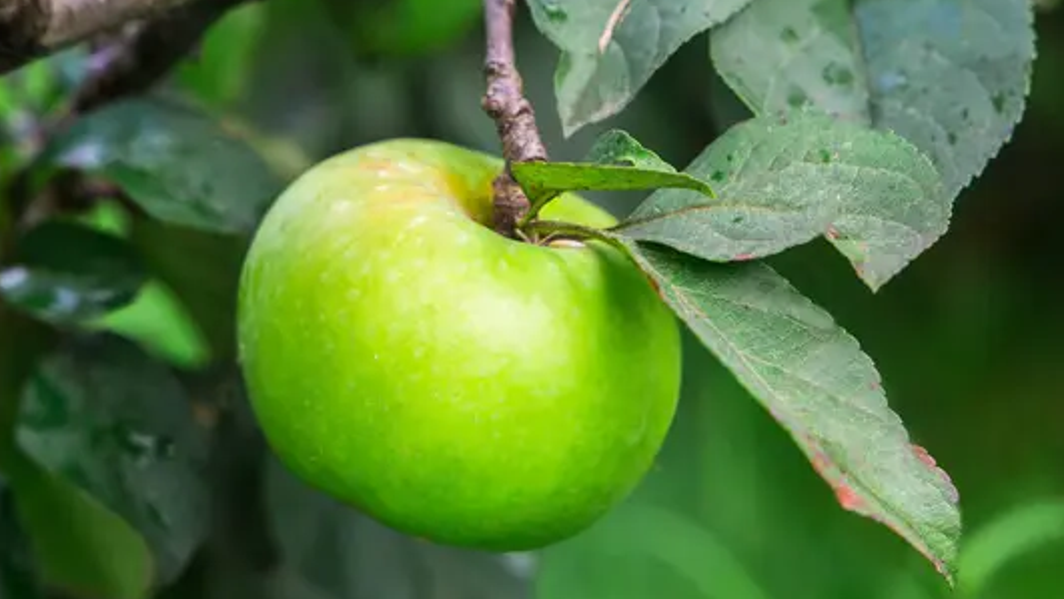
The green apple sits thirty-one centimetres from the camera.
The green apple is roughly eight centimetres across.
